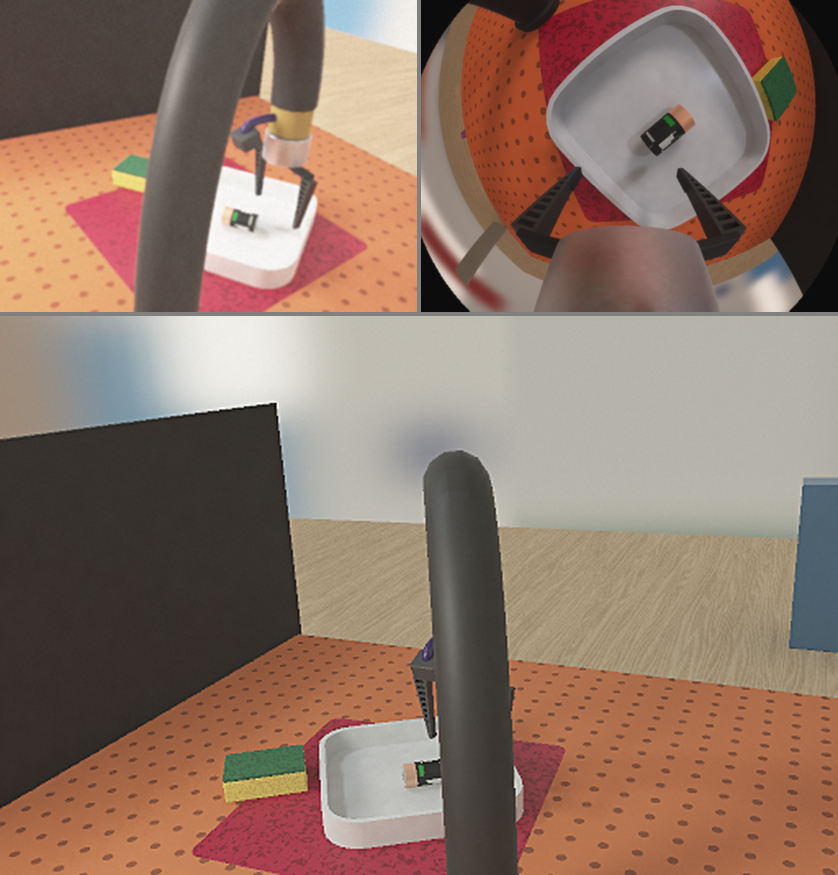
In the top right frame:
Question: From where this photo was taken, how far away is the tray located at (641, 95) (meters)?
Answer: That's 0.163 meters.

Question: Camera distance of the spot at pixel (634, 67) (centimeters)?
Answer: That's 15.1 centimeters.

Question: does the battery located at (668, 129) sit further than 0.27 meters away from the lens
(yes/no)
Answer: no

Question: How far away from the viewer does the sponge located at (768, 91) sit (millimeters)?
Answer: Depth: 111 millimeters.

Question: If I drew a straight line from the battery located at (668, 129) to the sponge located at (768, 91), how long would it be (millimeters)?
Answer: About 173 millimeters.

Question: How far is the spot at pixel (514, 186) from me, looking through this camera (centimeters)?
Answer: About 23.7 centimeters from the camera.

